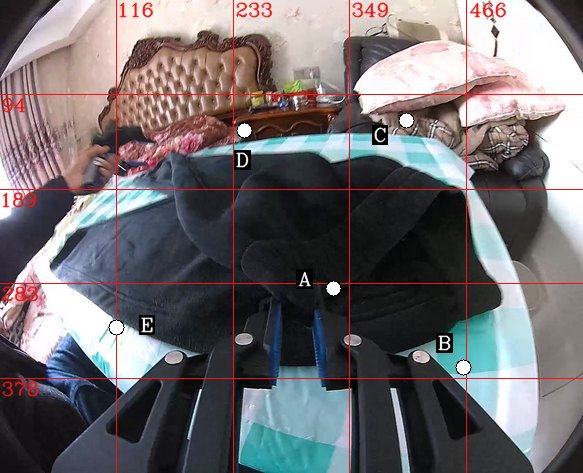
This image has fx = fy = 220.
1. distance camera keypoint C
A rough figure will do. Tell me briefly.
From the lens, keypoint C is about 22 in away.
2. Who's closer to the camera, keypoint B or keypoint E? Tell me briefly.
Weighing keypoint B against keypoint E for camera distance, the nearer is keypoint B.
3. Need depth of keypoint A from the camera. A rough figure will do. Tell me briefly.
The camera sees keypoint A at a depth of 6 in.
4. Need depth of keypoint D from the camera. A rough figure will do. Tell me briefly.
Along the camera's viewing axis, keypoint D is 44 in out.
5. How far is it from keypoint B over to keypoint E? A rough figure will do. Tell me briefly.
Going straight from keypoint B to keypoint E covers 13 in.
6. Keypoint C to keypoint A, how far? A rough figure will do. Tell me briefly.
Between keypoint C and keypoint A, the distance is 26 in.
